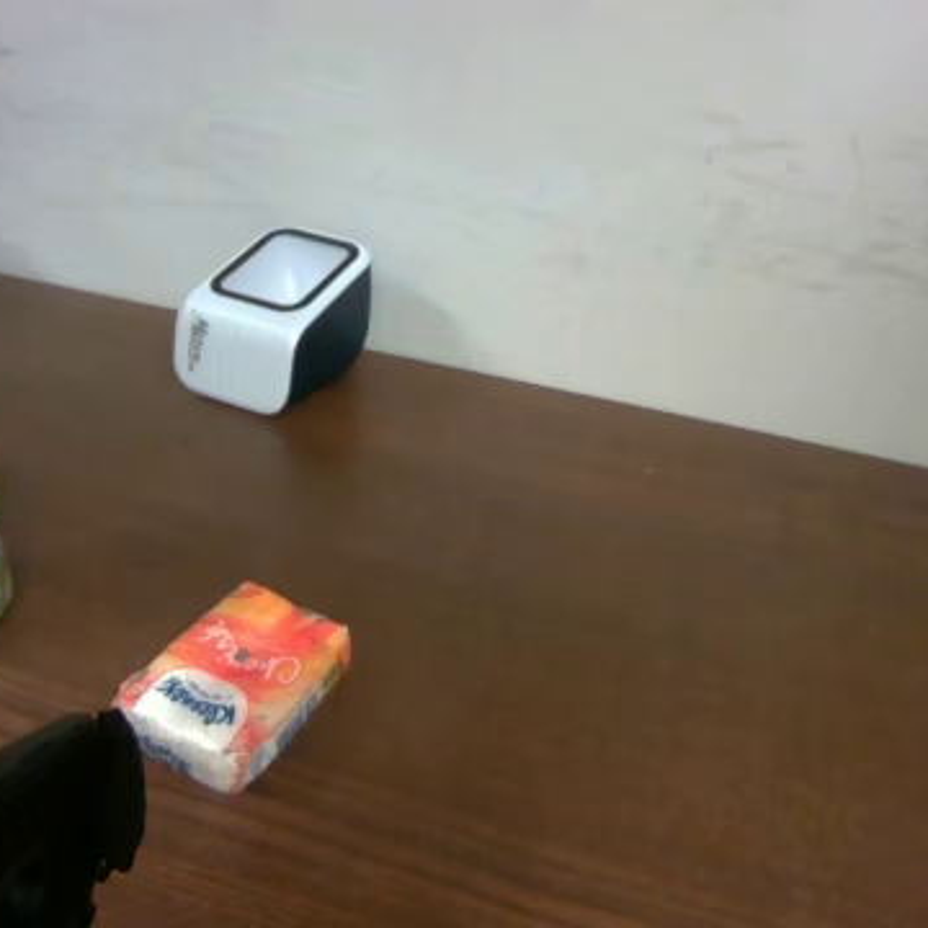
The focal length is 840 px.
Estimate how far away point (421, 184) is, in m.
0.596
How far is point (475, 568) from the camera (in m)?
0.428
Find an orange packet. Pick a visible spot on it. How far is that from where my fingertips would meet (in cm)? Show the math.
Where the fingertips would meet: pixel (529, 768), depth ≈ 9.5 cm
Orange packet: pixel (220, 699), depth ≈ 29.2 cm
Ahead = object depth − fingertip depth = 29.2 − 9.5 = 19.7 cm
Right of the fingertips ≈ -10.9 cm
Down from the fingertips ≈ 4.9 cm
Total distance = √(ahead² + right² + down²) = √(19.7² + (-10.9)² + 4.9²) = 23.0 cm
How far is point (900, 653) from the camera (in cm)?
41.4
